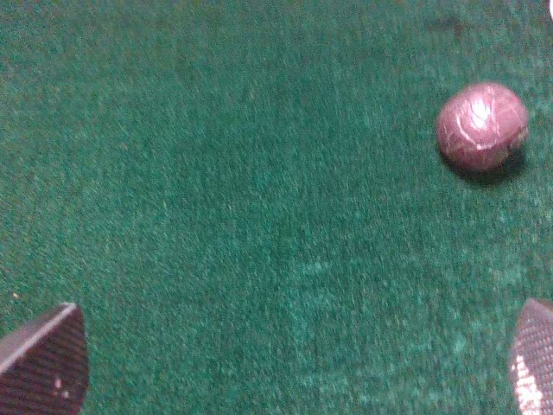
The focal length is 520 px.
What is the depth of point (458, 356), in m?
0.342
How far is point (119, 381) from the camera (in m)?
0.322
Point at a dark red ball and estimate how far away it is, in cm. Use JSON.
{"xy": [481, 126], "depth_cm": 35.5}
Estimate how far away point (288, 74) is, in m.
0.423
